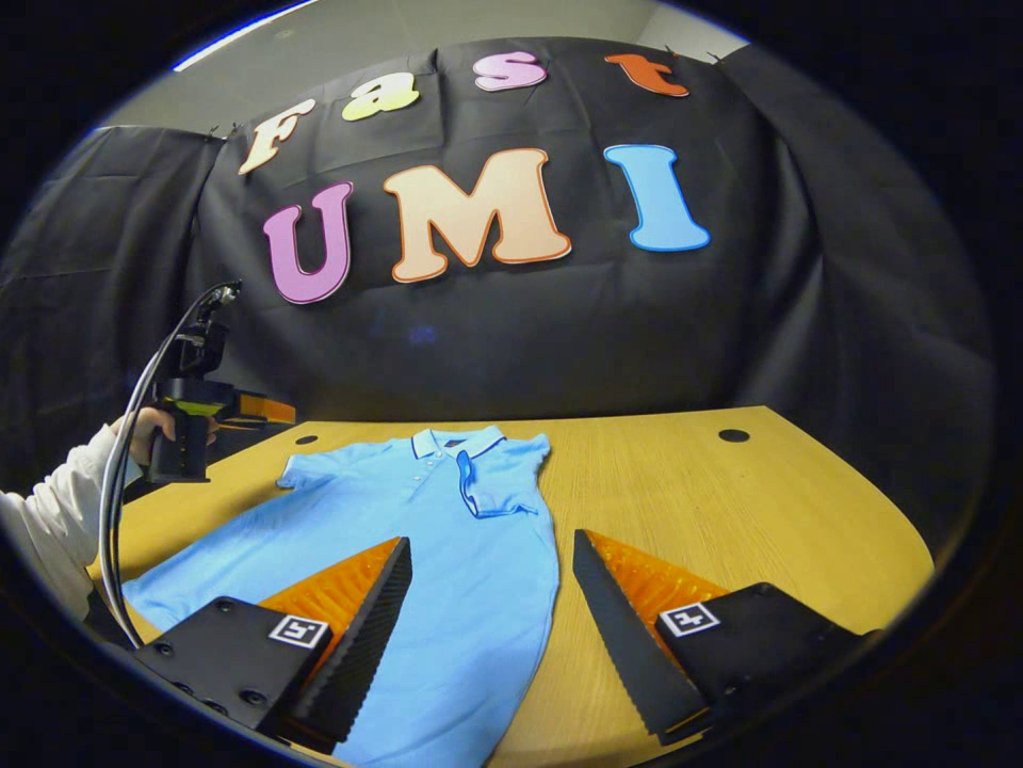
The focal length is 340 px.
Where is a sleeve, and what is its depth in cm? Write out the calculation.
Location: (498, 478)
Opposite edges: (461, 483), (537, 474)
Apparent size = sqrt((537 - 461)^2 + (483 - 474)^2) = 77 px
Physical size: about 10.0 cm
Distance from the camera = focal length * physical size / apparent size = 340 * 10.0 / 77 = 44.2 cm
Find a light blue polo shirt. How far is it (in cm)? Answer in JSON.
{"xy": [440, 486], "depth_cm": 43.8}
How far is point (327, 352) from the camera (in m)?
0.73
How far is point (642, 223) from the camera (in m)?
0.54
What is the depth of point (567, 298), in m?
0.61
